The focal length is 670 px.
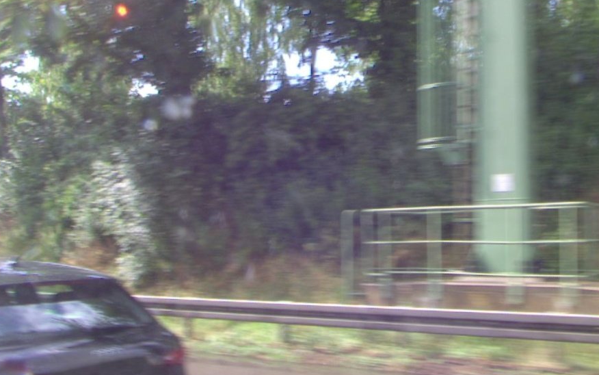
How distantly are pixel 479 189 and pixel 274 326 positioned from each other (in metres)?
4.58

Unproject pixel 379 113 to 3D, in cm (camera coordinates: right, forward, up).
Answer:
(194, 1614, 167)

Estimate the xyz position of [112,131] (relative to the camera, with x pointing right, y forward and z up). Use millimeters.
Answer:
(-6130, 22787, 1751)

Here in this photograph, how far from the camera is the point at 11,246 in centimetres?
2050

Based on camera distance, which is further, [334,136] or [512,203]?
[334,136]

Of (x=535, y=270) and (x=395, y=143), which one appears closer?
(x=535, y=270)

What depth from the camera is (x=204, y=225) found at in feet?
50.4

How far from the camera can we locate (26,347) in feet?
10.8

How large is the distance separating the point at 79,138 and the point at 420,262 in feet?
45.3

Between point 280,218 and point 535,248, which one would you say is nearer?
point 535,248

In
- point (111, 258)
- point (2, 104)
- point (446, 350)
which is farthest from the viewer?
point (2, 104)

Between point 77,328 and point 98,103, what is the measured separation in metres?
22.5

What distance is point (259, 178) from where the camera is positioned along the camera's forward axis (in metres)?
16.5

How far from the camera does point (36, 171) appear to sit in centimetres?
2236

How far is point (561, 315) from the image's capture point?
8.77 meters

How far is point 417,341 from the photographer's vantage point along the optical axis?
29.3ft

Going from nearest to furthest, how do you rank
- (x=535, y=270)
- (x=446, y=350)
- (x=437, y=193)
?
(x=446, y=350), (x=535, y=270), (x=437, y=193)

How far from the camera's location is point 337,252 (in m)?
13.7

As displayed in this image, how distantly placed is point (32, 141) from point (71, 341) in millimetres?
24899

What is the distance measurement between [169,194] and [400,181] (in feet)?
18.3

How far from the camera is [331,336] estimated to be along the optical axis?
987cm

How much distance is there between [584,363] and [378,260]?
557cm

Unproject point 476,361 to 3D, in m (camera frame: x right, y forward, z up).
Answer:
(2.16, 7.96, -2.04)
